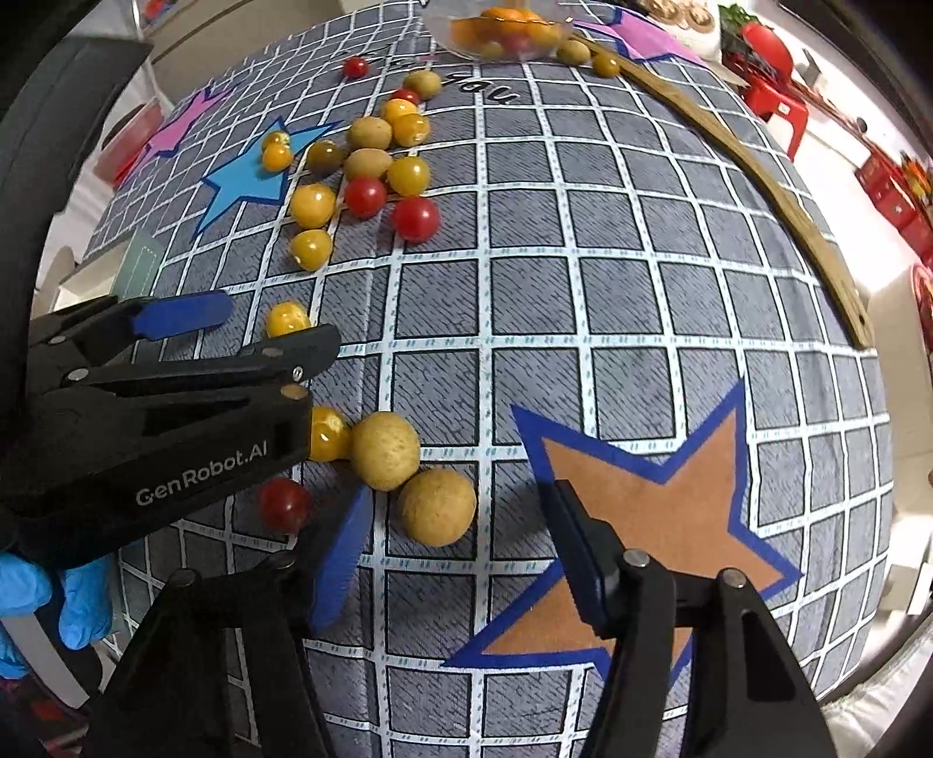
Operator: Does the yellow fruit at pixel x=383, y=441 have a width below 4 cm?
Robot: yes
Operator: Down or up in the picture: which way must the yellow fruit at pixel x=383, y=441 go to end up at the red tomato at pixel x=416, y=217?
Robot: up
